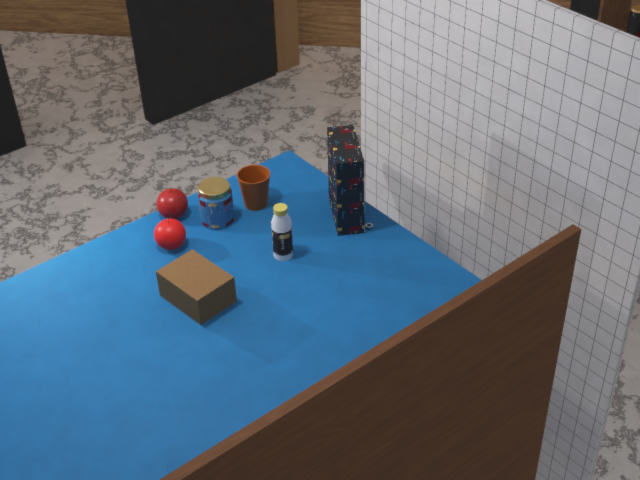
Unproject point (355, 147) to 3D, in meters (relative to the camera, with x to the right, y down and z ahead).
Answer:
(0.078, -0.204, 2.082)

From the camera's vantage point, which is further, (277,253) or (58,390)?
(277,253)

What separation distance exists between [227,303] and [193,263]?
0.367ft

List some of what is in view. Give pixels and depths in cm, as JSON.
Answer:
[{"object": "box", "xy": [346, 179], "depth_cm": 206.4}, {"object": "bottle", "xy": [282, 233], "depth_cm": 204.7}]

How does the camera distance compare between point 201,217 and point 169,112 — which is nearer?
point 201,217

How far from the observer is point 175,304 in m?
1.980

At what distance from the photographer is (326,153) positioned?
13.508 feet

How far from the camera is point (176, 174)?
402.1cm

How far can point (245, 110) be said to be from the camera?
14.507 ft

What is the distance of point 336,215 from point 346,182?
103 mm

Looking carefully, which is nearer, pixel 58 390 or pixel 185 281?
pixel 58 390

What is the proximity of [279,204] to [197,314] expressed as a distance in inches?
11.89

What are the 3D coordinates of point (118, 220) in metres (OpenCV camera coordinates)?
(-0.807, -0.078, 3.777)

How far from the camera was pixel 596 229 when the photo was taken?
6.743ft

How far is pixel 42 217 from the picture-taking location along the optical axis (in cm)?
380.6

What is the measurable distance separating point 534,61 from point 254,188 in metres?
0.687

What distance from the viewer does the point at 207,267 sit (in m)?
1.977

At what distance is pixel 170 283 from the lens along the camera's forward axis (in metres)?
1.949
